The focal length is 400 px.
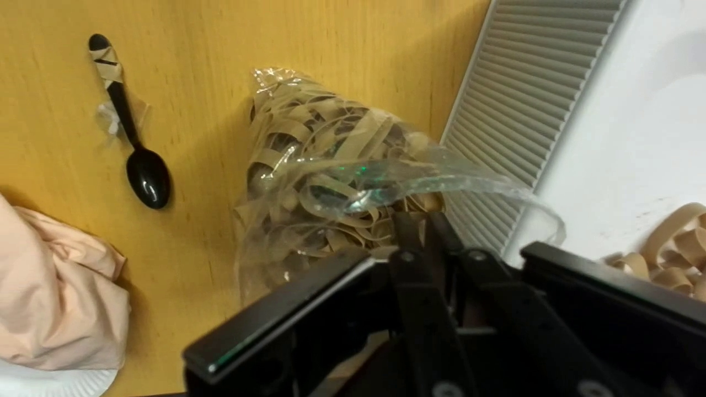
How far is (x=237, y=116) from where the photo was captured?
14.67 inches

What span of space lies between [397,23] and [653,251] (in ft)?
0.849

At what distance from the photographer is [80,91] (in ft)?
1.165

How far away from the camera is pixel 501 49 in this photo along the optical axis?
0.315 m

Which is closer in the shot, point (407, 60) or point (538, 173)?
point (538, 173)

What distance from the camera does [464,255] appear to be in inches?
4.93

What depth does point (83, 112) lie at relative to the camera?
0.362 meters

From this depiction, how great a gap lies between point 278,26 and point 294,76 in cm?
4.3

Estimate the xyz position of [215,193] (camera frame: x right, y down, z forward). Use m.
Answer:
(-0.135, -0.005, 0.402)

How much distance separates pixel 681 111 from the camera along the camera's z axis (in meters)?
0.236

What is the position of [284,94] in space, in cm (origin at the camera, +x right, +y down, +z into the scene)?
(-5.2, -8.1, 31.3)

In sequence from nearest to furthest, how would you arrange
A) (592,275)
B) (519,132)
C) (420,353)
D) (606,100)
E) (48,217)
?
(420,353) → (592,275) → (606,100) → (519,132) → (48,217)

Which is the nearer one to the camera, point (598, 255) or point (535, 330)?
point (535, 330)

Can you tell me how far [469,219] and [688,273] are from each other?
0.468 feet

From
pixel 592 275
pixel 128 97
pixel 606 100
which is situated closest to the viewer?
pixel 592 275

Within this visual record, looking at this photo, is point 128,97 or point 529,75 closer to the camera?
point 529,75

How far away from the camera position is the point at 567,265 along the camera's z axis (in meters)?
0.115

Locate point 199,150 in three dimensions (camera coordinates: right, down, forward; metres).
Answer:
(-0.144, -0.045, 0.383)

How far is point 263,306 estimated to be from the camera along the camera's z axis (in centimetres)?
10.0

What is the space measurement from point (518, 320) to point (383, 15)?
317 mm

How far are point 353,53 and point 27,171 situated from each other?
0.323 m

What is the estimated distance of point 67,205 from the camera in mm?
396

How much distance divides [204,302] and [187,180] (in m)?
0.148
